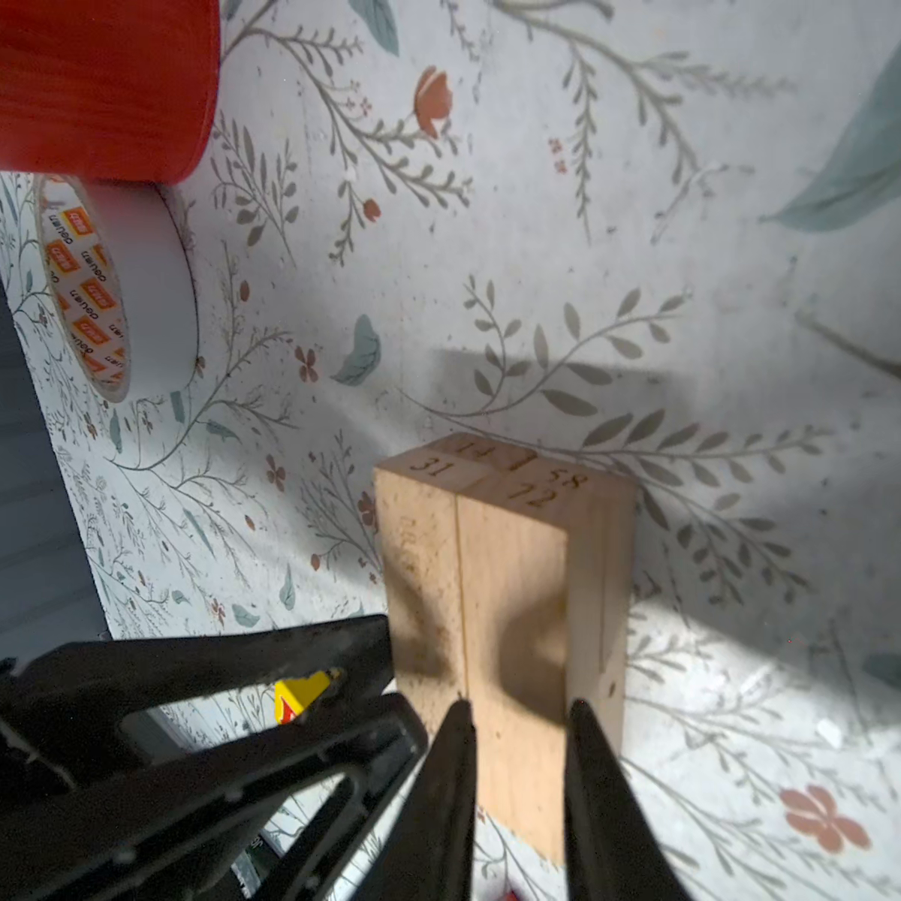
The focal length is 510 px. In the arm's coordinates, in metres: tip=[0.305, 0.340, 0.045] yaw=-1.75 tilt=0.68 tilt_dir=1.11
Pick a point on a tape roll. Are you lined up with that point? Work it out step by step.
Tape roll: pixel (113, 251)
Going straight down, the gripper lands at: (530, 711)
Offset right in the picture ≈ -0.183 m
Offset up in the picture ≈ 0.084 m
Picture right, in the arm's axes = (cos(yaw), sin(yaw)) = (cos(-1.75), sin(-1.75)) = (-0.178, -0.984)
Picture up, in the arm's axes = (-sin(yaw), cos(yaw)) = (0.984, -0.178)
Move = offset right × picture right + offset up × picture up = -0.183 × (-0.178, -0.984) + 0.084 × (0.984, -0.178) = (0.115, 0.165) m
Goal = tip + move = (0.305, 0.340) + (0.115, 0.165) = (0.420, 0.505) m
Distance to move = √(0.115² + 0.165²) = 0.201 m
Lined up (within 0.02 m)? 0.201 ≥ 0.02, so no
